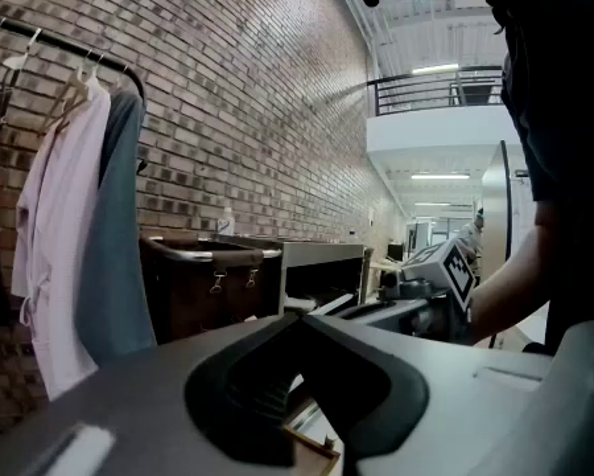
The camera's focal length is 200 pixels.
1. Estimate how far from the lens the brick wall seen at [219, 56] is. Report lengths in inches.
Roughly 30.0 inches.
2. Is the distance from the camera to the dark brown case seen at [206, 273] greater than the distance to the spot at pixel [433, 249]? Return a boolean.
true
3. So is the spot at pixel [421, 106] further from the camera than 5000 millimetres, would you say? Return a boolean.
false
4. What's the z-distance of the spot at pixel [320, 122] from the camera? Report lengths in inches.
That's 65.6 inches.
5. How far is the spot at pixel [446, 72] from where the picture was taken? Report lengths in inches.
The camera is 87.9 inches from the spot at pixel [446, 72].
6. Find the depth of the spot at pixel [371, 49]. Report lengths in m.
Its depth is about 3.112 metres.
